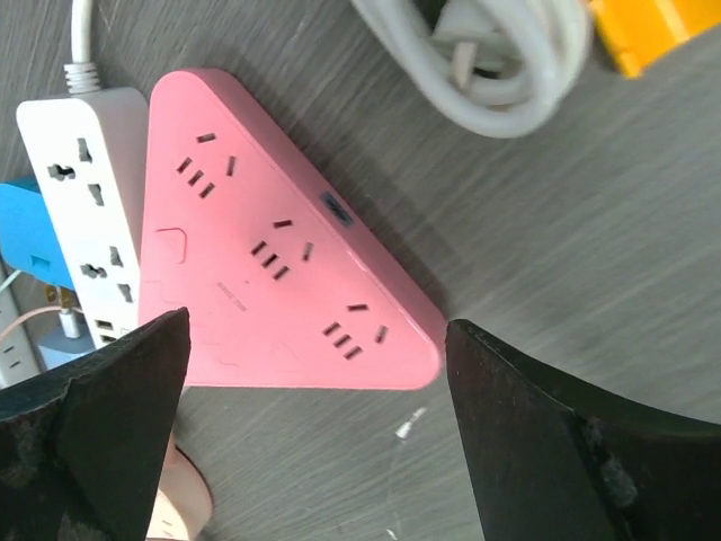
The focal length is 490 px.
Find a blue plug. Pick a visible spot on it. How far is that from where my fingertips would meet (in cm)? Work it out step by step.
Where the fingertips would meet: at (315, 327), depth ≈ 14.9 cm
Blue plug: at (29, 247), depth ≈ 26.9 cm
Ahead = object depth − fingertip depth = 26.9 − 14.9 = 12.0 cm
Right of the fingertips ≈ -16.2 cm
Down from the fingertips ≈ -3.1 cm
Straight-line distance = √(ahead² + right² + down²) = √(12.0² + (-16.2)² + (-3.1)²) = 20.4 cm
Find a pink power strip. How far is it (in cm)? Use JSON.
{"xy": [314, 316], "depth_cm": 18.9}
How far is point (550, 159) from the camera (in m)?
0.166
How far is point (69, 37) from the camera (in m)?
0.222
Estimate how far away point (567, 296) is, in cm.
18.3
